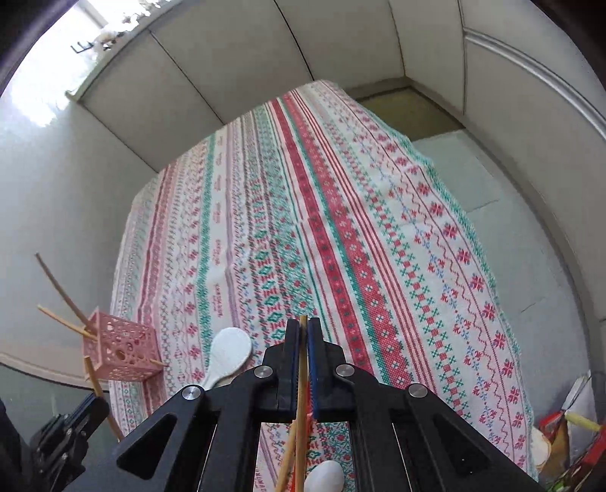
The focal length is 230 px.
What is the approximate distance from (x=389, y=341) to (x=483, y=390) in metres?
0.10

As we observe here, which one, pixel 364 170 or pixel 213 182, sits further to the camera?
pixel 213 182

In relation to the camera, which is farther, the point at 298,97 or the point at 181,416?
the point at 298,97

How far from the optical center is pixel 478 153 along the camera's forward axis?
54.5cm

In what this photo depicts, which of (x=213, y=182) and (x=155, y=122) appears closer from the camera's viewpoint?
(x=213, y=182)

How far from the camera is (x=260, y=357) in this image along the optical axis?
0.719 feet

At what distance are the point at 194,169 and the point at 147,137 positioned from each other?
628mm

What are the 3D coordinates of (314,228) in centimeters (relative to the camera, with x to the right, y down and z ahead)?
(1.1, -4.0, 24.9)

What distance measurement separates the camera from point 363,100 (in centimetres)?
82.2

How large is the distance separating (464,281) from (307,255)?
15.9cm

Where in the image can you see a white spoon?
(326,477)

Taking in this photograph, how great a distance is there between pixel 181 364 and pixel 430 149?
0.84 meters

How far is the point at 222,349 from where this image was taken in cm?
22.6

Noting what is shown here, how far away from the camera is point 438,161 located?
58.9cm

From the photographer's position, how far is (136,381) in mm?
254

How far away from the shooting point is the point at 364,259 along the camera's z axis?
0.716ft

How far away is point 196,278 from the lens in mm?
289

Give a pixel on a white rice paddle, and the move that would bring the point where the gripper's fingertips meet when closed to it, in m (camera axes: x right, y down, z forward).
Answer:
(227, 358), offset (-0.080, 0.059, 0.091)

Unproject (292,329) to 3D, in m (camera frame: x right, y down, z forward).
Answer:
(-0.006, 0.031, 0.111)
